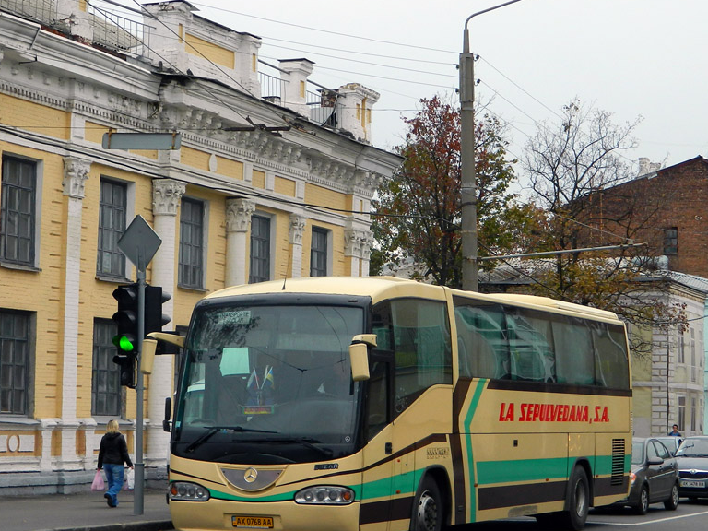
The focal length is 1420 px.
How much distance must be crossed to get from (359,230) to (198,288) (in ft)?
23.3

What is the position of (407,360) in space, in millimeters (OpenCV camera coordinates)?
(574, 1032, 15351)

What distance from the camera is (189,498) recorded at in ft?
47.6

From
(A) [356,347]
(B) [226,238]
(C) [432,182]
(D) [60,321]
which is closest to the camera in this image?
(A) [356,347]

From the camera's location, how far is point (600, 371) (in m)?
21.1

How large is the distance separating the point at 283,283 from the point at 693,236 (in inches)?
2500

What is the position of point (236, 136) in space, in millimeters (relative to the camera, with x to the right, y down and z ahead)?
(-2488, -2723, 30006)

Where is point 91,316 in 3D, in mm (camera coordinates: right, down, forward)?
(-4861, 948, 26321)

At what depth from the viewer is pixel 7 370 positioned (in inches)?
954

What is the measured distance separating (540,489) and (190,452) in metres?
5.99

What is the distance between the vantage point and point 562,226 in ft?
155

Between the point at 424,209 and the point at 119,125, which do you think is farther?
the point at 424,209

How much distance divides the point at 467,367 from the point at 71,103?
11.6 meters

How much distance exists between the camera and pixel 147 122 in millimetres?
27748

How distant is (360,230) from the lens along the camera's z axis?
35993 millimetres

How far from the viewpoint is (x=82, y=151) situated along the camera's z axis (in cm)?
2562

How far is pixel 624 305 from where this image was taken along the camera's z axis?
162ft

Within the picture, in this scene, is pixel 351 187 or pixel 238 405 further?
pixel 351 187

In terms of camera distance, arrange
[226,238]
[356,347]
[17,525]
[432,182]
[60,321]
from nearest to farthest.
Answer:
1. [356,347]
2. [17,525]
3. [60,321]
4. [226,238]
5. [432,182]

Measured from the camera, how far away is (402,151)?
1890 inches

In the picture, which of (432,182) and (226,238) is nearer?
(226,238)

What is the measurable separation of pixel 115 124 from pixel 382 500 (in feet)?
46.3

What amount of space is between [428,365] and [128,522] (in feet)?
17.0
